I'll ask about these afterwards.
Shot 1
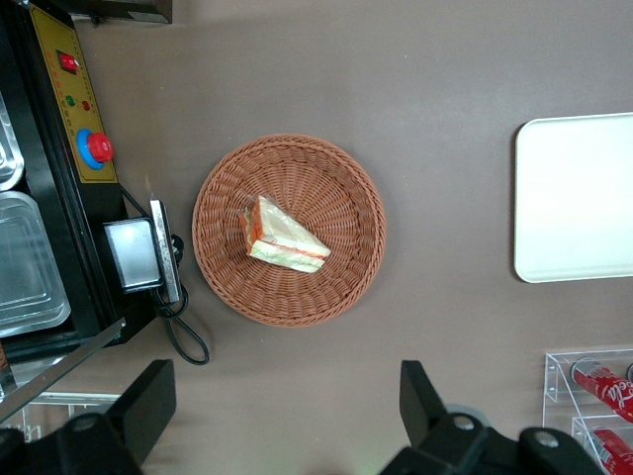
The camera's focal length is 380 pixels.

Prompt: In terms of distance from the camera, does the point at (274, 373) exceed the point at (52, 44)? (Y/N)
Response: Y

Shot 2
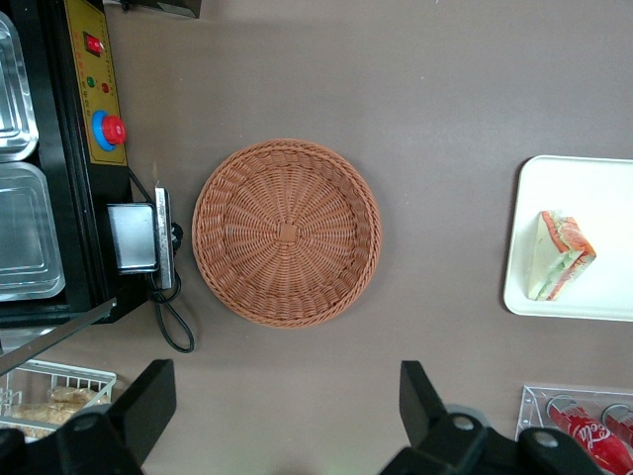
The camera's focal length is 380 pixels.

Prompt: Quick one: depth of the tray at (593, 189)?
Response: approx. 0.615 m

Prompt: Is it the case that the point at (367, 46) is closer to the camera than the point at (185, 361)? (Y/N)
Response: Y

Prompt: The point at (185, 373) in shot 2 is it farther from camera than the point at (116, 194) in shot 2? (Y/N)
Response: Y

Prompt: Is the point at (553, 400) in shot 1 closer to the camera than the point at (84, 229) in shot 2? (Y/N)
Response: N

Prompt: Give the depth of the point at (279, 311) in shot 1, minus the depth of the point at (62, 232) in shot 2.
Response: 0.097 m

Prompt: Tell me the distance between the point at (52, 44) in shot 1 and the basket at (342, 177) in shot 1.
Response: approx. 0.430 m

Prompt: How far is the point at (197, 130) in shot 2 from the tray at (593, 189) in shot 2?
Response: approx. 0.649 m

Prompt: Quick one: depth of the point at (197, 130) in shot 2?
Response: approx. 0.621 m

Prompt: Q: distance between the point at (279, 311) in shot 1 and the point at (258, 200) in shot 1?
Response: approx. 0.180 m

